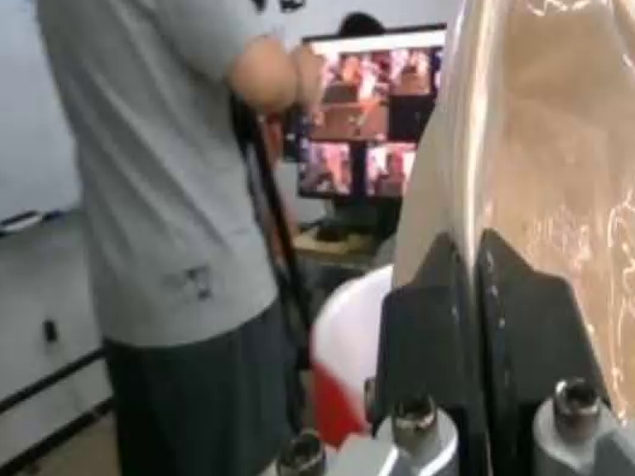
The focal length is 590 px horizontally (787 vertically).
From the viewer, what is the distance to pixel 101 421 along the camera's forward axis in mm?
2778

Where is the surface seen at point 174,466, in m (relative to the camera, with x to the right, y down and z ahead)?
(-0.240, 0.297, 1.066)

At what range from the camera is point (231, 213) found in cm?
104.9

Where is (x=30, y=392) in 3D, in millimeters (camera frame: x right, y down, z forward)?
(-1103, 455, 2510)

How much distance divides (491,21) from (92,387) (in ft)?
9.24

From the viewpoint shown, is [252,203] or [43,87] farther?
[43,87]

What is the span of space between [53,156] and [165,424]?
156.9cm

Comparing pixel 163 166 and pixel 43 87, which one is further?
pixel 43 87

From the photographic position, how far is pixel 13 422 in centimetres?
251.1

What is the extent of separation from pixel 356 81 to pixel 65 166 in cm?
130.7

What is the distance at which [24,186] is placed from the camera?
7.570ft

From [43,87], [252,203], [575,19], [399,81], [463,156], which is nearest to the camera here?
[463,156]

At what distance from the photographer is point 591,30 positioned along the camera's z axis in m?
0.19

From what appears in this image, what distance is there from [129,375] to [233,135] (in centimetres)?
35.9

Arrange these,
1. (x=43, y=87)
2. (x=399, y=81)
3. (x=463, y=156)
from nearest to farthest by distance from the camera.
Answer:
(x=463, y=156) → (x=399, y=81) → (x=43, y=87)

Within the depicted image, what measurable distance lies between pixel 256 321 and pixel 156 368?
0.569 ft

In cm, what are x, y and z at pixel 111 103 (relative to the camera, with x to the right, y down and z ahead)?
(-31.2, -15.6, 96.7)

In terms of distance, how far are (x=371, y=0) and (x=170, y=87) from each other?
317.1 centimetres

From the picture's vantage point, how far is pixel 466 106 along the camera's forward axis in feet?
0.46

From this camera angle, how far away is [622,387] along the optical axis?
0.620ft

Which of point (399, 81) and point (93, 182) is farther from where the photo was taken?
point (399, 81)

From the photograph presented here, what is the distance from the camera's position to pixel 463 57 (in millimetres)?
143

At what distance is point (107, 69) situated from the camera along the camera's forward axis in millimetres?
953
